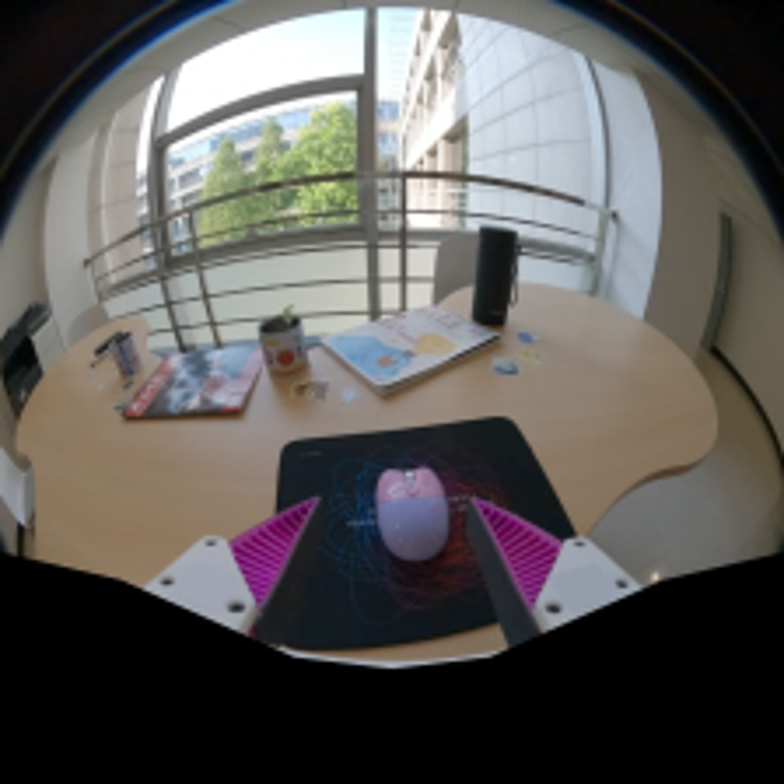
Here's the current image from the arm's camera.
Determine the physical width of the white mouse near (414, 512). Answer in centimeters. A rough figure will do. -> approx. 6 centimeters
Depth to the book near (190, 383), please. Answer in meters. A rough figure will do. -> approx. 0.46 meters
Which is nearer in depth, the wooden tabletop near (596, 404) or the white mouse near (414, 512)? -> the white mouse
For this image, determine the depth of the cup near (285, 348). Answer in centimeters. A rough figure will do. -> approx. 44 centimeters
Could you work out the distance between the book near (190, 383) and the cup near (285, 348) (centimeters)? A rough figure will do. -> approx. 21 centimeters
